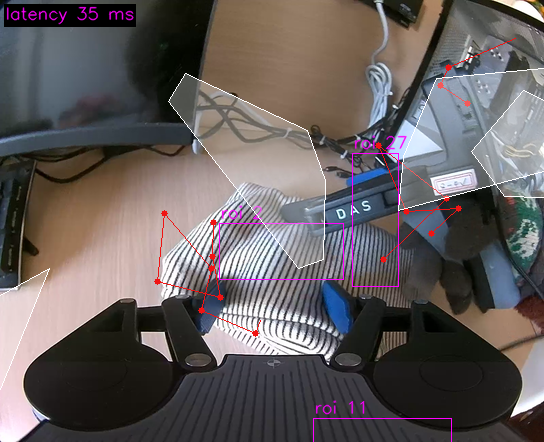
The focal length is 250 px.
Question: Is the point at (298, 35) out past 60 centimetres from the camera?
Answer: no

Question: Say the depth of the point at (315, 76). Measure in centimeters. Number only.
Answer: 37.4

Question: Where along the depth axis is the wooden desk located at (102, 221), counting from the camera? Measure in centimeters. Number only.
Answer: 21.3

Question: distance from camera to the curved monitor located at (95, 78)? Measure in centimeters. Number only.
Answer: 12.8

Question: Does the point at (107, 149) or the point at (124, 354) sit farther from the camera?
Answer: point at (107, 149)

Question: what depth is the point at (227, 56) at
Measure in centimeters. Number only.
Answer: 31.0

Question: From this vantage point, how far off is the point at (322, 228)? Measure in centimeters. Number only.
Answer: 16.3

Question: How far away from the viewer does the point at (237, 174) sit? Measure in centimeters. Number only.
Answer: 32.4

